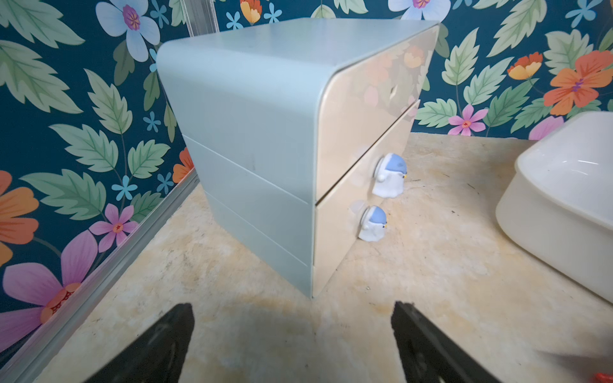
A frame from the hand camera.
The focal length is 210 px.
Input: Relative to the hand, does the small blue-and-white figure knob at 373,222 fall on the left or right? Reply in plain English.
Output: Right.
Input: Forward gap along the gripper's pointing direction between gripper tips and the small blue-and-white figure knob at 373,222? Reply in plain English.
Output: About 9.9cm, forward only.
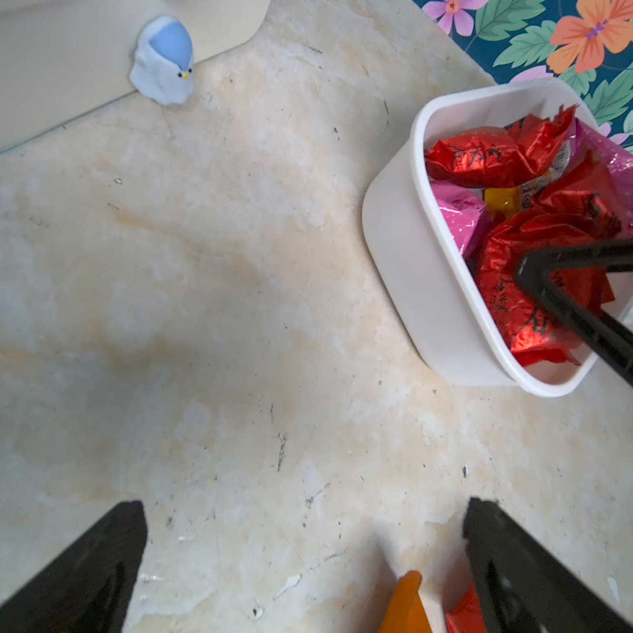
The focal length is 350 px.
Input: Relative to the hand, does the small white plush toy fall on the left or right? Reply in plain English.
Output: Left.
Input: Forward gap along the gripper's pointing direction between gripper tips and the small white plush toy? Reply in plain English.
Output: About 12.0cm, forward only.
